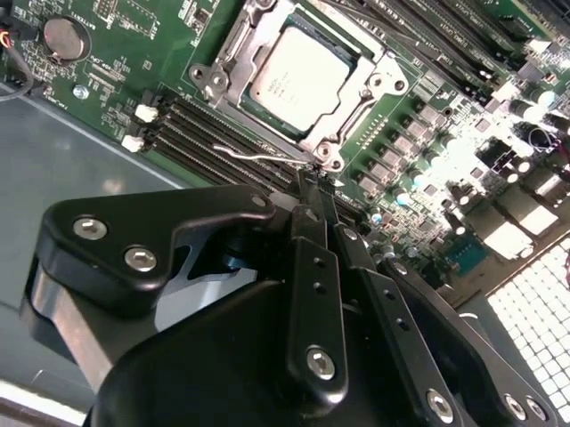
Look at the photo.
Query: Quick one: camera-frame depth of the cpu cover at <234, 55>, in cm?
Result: ~18.1 centimeters
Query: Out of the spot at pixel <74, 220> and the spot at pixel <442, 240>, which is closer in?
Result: the spot at pixel <74, 220>
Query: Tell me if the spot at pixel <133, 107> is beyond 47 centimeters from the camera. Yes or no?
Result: no
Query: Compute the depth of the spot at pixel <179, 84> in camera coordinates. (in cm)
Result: ~19.5 centimeters
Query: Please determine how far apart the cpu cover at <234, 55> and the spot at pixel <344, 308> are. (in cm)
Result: ~14.4 centimeters
